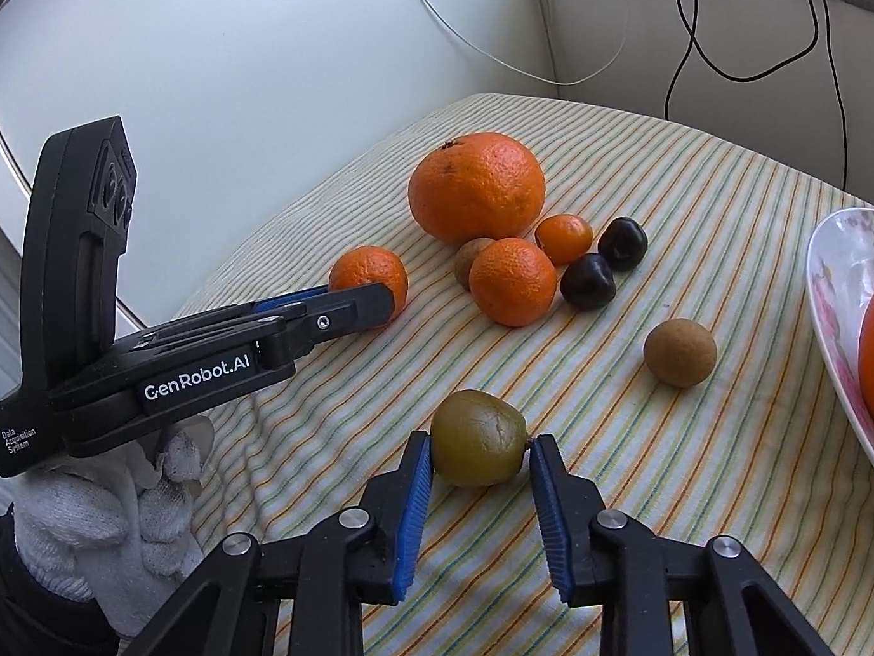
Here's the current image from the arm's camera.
Flicking between left and right images of a stereo camera here, which would appear to jump less: the big orange @ (476, 187) or the greenish-brown fruit @ (478, 447)?
=> the big orange
To stretch a string straight from the camera to one object, which needs the shorter string, the big orange @ (476, 187) or the greenish-brown fruit @ (478, 447)?
=> the greenish-brown fruit
